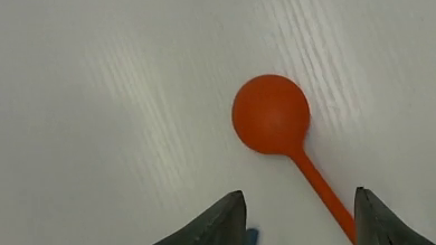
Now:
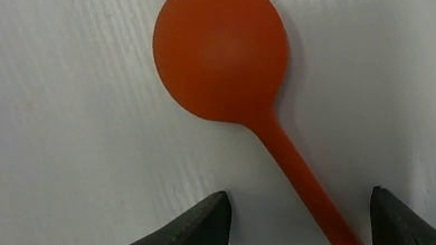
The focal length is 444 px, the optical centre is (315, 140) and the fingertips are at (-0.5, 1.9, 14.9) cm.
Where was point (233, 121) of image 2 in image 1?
[280, 153]
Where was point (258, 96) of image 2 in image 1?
[295, 137]
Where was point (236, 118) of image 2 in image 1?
[282, 151]
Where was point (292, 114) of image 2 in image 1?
[313, 149]
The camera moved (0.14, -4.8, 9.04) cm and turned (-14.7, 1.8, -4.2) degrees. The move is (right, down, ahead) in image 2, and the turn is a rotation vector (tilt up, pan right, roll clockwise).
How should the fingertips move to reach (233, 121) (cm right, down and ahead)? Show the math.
Same point in image 1: (280, 153)
Lens distortion: small
Corrected for the turn = (280, 153) rotated by (14.7, -1.8, 4.2) degrees = (268, 34)
Parallax in y = 34 - 121 = -87 px
Pixels from centre = 34 - 140 = -106 px
Depth = (focal length * move down - pixels from centre * move ahead) / parallax = (444 * (-4.8) - (-106) * 9.04) / (-87) = (-2131.2 - (-958.24)) / (-87) = -1172.96 / (-87) = 13.5 cm
Right of the camera = (x - centre x) * depth / focal length = (233 - 315) * 13.5 / 444 = -2.5 cm
Down from the camera = (y - centre y) * depth / focal length = (121 - 140) * 13.5 / 444 = -0.6 cm
From the fingertips = (right, down, depth) - fingertips = (-2.5, -0.6, 13.5) - (-0.5, 1.9, 14.9) = (-2.0, -2.5, -1.4) cm
Would the fingertips close on that exact spot? no
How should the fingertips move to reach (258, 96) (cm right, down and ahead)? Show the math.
Same point in image 1: (295, 137)
Lens distortion: small
Corrected for the turn = (295, 137) rotated by (14.7, -1.8, 4.2) degrees = (285, 18)
Parallax in y = 18 - 96 = -78 px
Pixels from centre = 18 - 140 = -122 px
Depth = (focal length * move down - pixels from centre * move ahead) / parallax = (444 * (-4.8) - (-122) * 9.04) / (-78) = (-2131.2 - (-1102.88)) / (-78) = -1028.32 / (-78) = 13.2 cm
Right of the camera = (x - centre x) * depth / focal length = (258 - 315) * 13.2 / 444 = -1.7 cm
Down from the camera = (y - centre y) * depth / focal length = (96 - 140) * 13.2 / 444 = -1.3 cm
From the fingertips = (right, down, depth) - fingertips = (-1.7, -1.3, 13.2) - (-0.5, 1.9, 14.9) = (-1.2, -3.2, -1.7) cm
Would the fingertips close on that exact spot? no
